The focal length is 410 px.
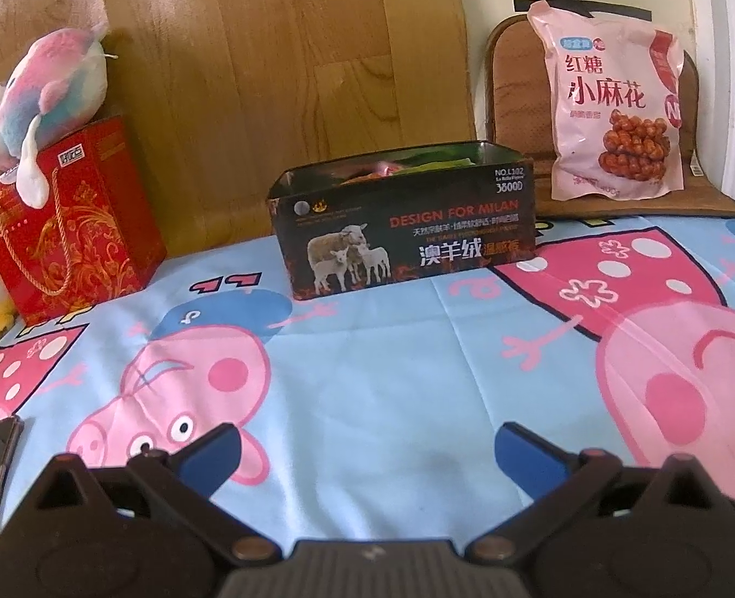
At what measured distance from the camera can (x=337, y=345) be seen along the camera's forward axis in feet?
0.862

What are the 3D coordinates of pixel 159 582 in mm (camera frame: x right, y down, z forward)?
(-32, 42, 44)

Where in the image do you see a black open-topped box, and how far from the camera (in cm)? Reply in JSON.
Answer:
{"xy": [406, 224], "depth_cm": 29.7}

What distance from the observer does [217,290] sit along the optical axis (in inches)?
14.44

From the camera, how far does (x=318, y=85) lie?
0.422 m

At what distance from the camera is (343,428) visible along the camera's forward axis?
20.4cm

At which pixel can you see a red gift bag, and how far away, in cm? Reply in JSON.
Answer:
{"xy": [71, 224], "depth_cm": 35.7}

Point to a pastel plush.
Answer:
[45,93]

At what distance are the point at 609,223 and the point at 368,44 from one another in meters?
0.325

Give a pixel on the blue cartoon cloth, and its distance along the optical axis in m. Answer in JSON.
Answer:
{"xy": [391, 366], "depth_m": 0.238}

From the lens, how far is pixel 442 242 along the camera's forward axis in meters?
0.306

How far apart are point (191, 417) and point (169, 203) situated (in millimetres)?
353

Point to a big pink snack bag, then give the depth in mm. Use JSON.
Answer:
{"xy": [616, 102], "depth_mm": 348}

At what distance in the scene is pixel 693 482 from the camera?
6.4 centimetres

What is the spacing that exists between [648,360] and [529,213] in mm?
151

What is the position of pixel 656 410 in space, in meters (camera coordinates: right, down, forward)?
(0.155, 0.056, 0.170)

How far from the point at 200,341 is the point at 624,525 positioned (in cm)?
29.9

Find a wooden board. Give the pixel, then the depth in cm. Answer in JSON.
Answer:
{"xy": [281, 66], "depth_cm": 40.5}

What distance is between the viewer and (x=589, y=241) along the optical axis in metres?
0.334

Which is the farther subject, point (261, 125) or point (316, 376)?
point (261, 125)

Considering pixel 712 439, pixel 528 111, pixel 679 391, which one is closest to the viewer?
pixel 712 439

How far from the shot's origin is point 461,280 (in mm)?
308

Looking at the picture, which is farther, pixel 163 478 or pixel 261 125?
pixel 261 125
